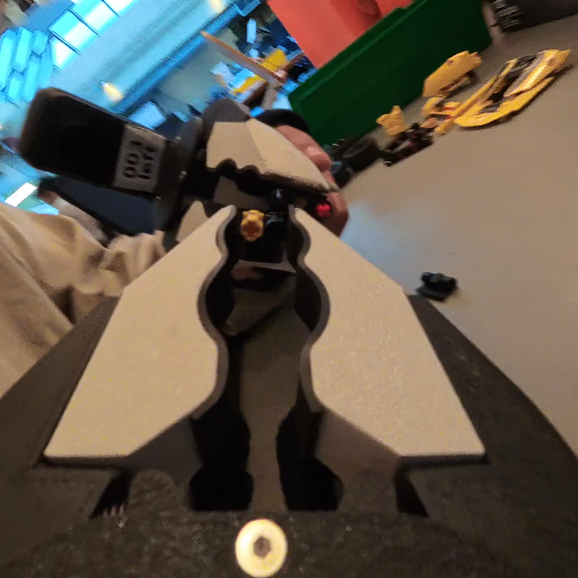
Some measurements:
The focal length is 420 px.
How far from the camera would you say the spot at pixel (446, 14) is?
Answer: ~54.6 centimeters.
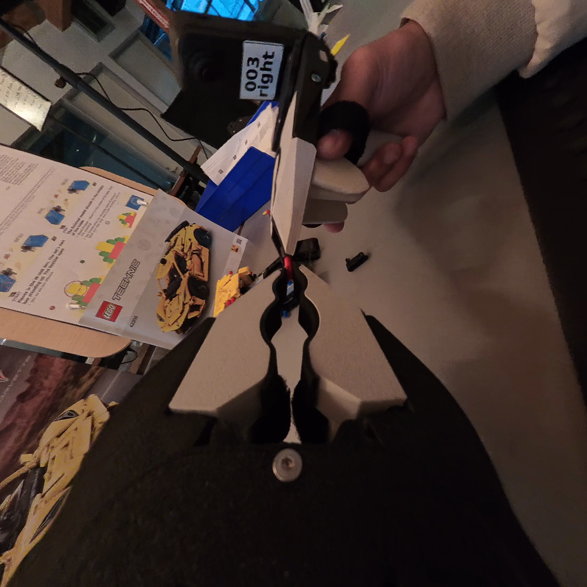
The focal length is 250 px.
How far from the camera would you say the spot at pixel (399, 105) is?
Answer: ~18.1 centimeters.
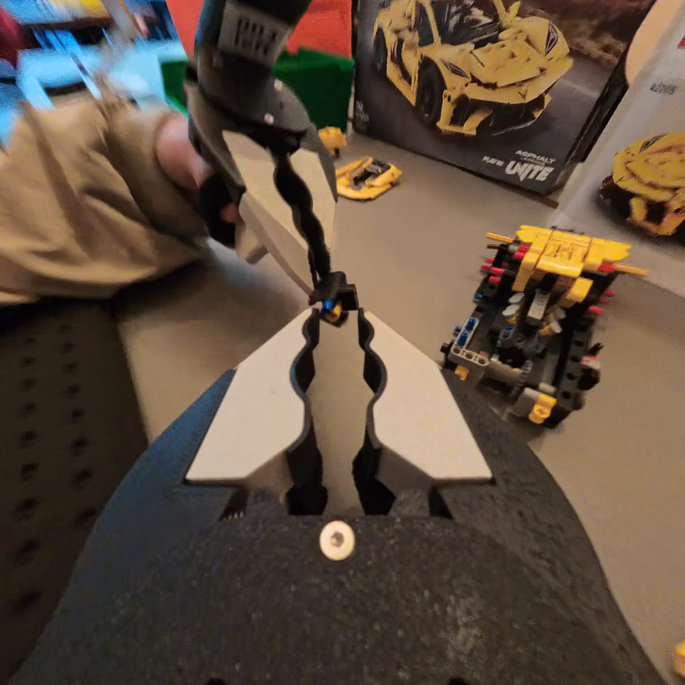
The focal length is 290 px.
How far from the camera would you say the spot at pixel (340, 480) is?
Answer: ~16.8 centimeters.
